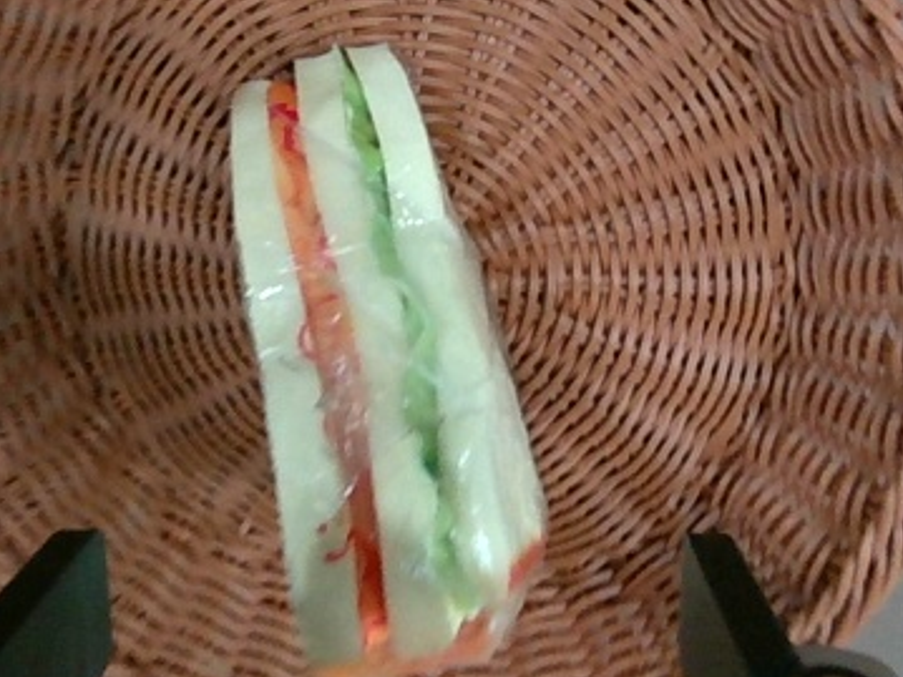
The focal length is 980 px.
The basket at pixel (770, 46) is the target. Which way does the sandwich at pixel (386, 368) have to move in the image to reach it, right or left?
Right
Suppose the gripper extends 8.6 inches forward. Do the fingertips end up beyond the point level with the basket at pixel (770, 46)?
Yes
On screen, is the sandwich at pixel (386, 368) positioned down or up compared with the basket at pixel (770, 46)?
Down
